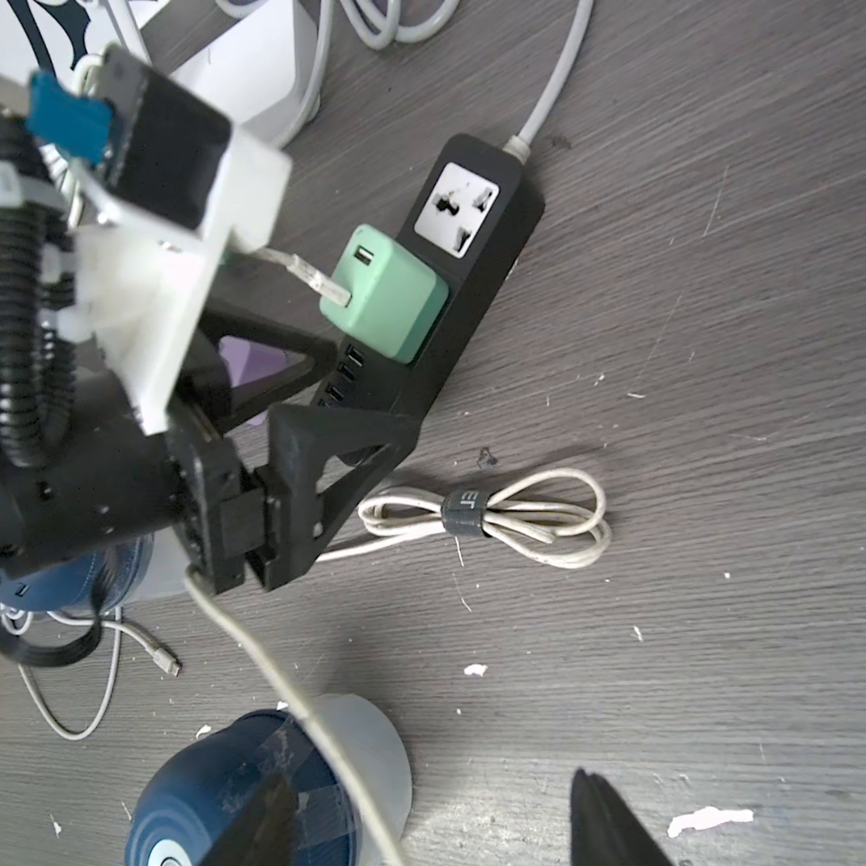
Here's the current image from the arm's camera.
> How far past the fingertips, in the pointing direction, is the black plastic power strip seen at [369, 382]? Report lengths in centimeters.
19.6 centimeters forward.
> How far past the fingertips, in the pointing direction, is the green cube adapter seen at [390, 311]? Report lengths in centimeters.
17.8 centimeters forward.
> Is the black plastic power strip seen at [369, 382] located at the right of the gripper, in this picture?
no
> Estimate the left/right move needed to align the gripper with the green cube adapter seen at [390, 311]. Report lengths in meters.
It's 0.023 meters left.
